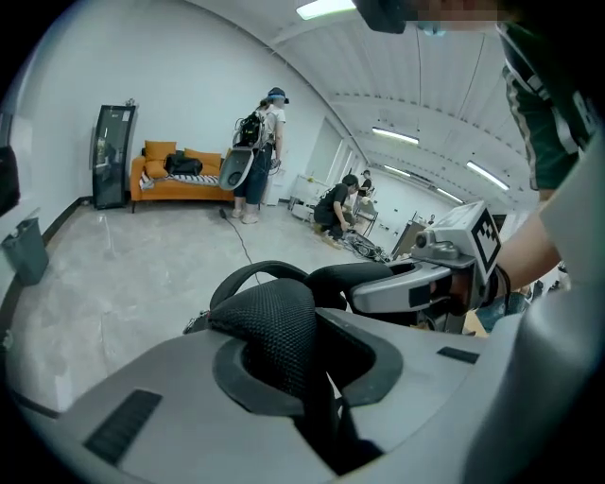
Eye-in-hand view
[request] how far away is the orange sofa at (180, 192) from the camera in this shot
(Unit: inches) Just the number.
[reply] 51.6
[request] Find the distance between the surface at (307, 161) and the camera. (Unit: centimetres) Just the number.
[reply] 397.0
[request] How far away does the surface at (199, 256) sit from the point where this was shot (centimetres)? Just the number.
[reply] 94.0
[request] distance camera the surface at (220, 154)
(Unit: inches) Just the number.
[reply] 77.2
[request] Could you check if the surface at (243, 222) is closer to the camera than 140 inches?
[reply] Yes.
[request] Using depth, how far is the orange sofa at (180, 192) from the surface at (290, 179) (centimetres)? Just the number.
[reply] 289.6
